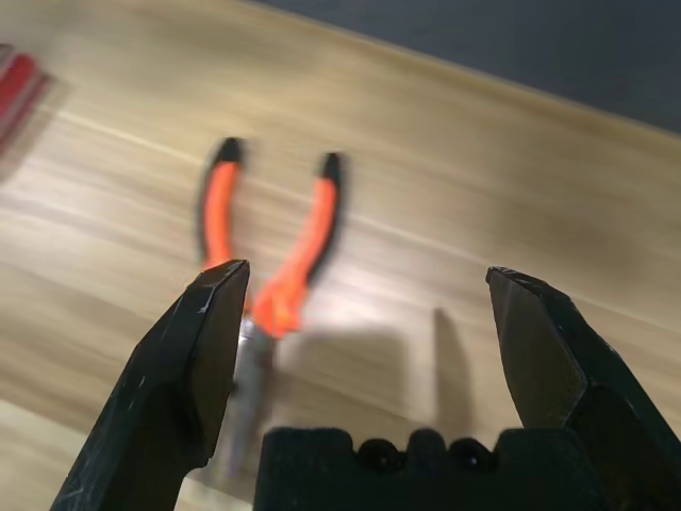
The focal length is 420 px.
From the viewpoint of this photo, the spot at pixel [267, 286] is 20.4 cm away.
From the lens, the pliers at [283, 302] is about 19.7 cm away.
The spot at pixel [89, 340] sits 20.0 cm from the camera.
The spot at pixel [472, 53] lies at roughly 22.3 cm from the camera.
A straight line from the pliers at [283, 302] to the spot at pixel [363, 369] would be 4.8 cm long.
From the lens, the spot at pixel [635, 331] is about 19.8 cm away.
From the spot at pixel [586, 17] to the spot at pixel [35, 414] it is 30.3 cm.
